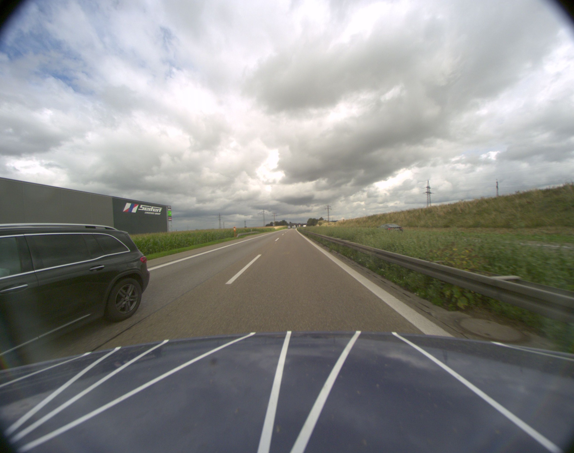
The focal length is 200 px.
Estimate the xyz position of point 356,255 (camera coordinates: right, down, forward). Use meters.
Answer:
(3.16, 1.31, 9.14)

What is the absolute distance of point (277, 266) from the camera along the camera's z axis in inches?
343

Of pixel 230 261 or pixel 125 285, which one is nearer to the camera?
pixel 125 285

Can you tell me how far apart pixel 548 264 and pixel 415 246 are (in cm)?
238

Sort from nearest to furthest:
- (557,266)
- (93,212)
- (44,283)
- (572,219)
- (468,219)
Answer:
(44,283)
(557,266)
(572,219)
(468,219)
(93,212)

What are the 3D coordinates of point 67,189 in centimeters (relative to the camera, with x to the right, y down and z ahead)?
(-5645, -953, 5360)

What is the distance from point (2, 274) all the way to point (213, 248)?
1578cm

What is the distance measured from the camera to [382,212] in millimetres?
65150

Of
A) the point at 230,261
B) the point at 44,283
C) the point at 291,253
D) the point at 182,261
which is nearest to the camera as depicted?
the point at 44,283

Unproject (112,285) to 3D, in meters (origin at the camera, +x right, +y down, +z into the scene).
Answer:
(-2.76, 0.94, 3.27)

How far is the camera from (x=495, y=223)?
22.8 metres

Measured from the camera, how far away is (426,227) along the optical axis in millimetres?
34181

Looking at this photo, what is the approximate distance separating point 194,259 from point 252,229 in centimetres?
5225

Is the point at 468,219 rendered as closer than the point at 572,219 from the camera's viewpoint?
No

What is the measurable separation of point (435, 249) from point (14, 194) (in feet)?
236

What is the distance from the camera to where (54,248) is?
108 inches

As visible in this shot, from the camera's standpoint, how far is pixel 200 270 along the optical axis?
8293 mm

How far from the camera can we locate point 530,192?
78.0 ft

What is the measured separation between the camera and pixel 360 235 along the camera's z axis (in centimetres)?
1064

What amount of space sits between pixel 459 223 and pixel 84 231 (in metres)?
85.0

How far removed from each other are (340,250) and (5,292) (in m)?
10.7

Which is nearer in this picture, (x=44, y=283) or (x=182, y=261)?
(x=44, y=283)

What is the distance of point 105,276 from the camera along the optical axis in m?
3.35
